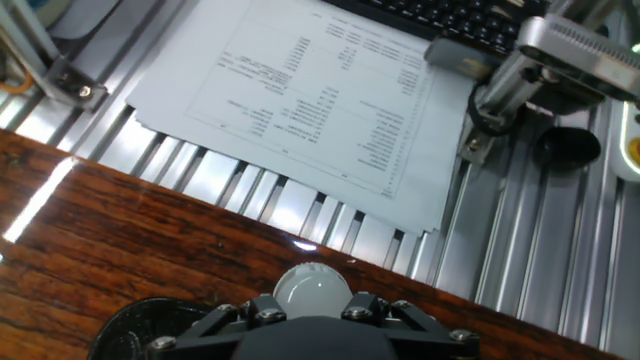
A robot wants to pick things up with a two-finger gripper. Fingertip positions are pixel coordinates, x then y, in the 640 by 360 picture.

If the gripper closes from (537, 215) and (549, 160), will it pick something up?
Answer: No

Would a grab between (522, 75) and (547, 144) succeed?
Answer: No

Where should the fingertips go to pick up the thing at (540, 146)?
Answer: [[559, 119], [575, 188]]

